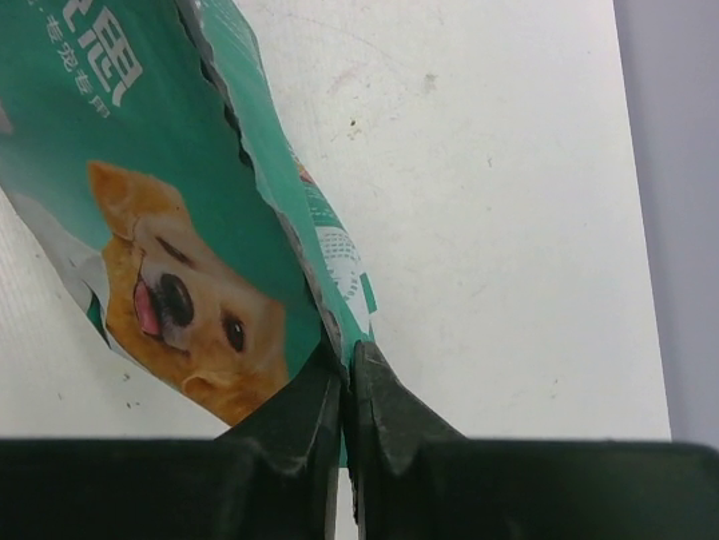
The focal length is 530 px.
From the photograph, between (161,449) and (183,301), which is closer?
(161,449)

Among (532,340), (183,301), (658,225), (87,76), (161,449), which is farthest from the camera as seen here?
(658,225)

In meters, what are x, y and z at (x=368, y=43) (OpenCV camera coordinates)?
(0.008, -0.212, 0.497)

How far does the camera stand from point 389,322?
51.2 cm

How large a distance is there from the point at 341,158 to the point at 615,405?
440mm

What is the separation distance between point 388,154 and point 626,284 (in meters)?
0.337

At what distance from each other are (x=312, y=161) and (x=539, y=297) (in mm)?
289

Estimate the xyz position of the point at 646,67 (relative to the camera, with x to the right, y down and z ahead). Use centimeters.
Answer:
(33.1, -23.4, 60.8)

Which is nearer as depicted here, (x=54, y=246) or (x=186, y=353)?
(x=186, y=353)

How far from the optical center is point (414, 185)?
1.698 ft

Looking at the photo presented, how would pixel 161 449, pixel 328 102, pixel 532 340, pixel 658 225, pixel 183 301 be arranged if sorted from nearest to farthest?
pixel 161 449 < pixel 183 301 < pixel 328 102 < pixel 532 340 < pixel 658 225

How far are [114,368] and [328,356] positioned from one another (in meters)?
0.357

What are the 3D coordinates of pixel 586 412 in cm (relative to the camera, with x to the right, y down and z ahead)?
(26.4, 16.6, 60.5)

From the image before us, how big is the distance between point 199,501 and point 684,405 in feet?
2.526

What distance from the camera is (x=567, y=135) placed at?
0.584 metres

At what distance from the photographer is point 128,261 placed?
197 mm

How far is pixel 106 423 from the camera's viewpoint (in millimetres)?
421

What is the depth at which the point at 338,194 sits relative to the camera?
48.9cm

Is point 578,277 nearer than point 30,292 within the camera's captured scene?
No

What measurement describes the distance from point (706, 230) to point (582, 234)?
0.139m

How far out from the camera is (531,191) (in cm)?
56.8

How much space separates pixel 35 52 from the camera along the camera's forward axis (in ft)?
0.515

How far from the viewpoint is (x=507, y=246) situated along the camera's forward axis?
559mm
